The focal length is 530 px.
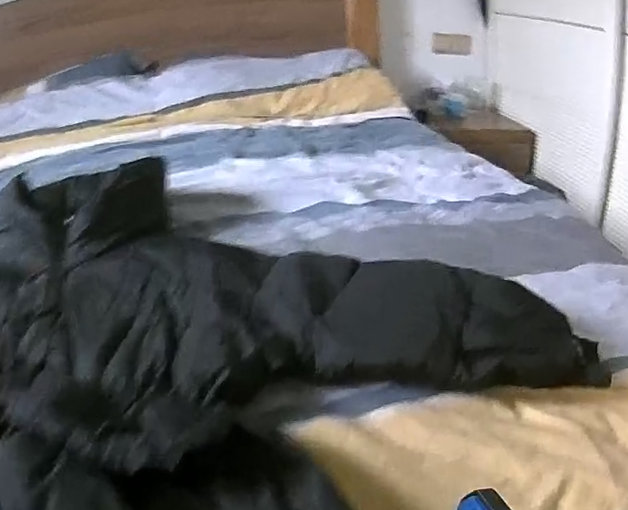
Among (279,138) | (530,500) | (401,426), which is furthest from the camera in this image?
(279,138)

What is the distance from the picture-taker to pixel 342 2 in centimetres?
181.2

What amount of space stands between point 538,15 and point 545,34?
0.078m

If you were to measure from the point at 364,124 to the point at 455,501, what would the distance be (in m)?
1.175

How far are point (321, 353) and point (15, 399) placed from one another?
0.848ft

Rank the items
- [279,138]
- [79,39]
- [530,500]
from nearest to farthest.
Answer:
[530,500] → [279,138] → [79,39]

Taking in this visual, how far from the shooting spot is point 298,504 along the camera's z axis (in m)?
0.306

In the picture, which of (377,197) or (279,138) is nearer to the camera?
(377,197)

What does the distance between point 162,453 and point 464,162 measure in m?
0.953

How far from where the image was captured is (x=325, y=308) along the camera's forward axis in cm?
51.3

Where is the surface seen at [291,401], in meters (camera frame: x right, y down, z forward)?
(-0.019, 0.127, 0.453)

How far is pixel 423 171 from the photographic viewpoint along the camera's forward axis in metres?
1.024

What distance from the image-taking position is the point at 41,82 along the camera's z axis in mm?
1645

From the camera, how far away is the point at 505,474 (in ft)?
1.233

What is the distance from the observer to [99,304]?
554 mm

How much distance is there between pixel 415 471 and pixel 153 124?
1.326 meters

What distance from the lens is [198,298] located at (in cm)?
53.2

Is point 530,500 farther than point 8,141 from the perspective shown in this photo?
No

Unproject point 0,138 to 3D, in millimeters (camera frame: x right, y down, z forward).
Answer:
(-949, -397, 1428)

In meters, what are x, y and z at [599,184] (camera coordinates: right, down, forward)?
(0.917, -0.252, 1.526)

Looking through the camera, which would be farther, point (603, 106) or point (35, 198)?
point (603, 106)

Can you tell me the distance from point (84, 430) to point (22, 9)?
1.834 m

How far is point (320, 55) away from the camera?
170.0 cm
